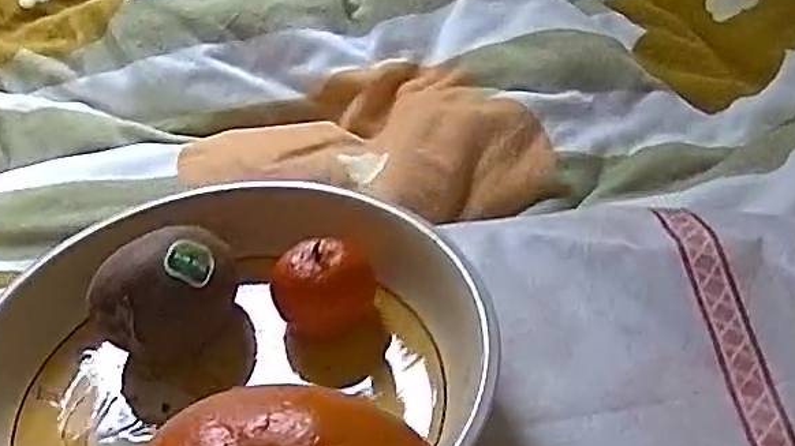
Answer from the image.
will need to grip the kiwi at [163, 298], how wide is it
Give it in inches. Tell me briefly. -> The kiwi at [163, 298] is roughly 2.2 inches across.
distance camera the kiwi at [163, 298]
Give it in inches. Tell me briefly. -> The depth of the kiwi at [163, 298] is 14.5 inches.
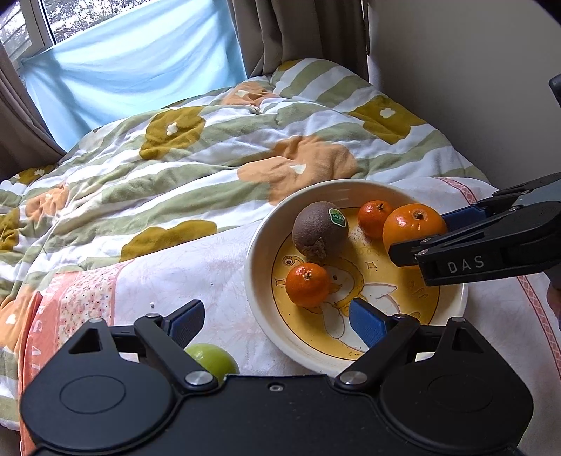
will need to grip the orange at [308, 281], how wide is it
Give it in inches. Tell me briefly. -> The orange at [308, 281] is roughly 1.4 inches across.
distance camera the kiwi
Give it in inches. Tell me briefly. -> The depth of the kiwi is 8.6 inches.
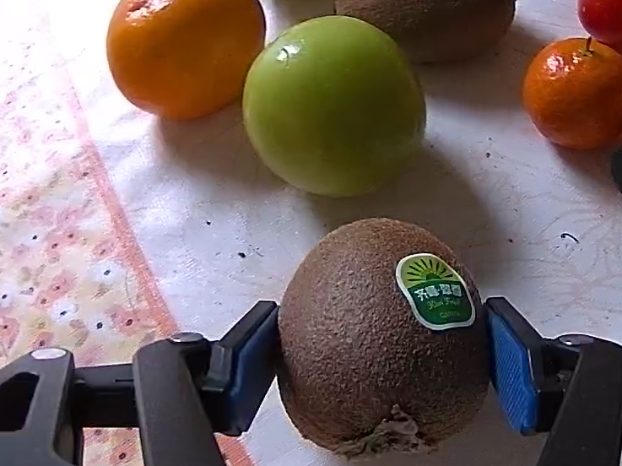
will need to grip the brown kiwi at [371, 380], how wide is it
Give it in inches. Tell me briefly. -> The brown kiwi at [371, 380] is roughly 1.7 inches across.
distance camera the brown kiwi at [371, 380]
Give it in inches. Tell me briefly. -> The depth of the brown kiwi at [371, 380] is 4.7 inches.
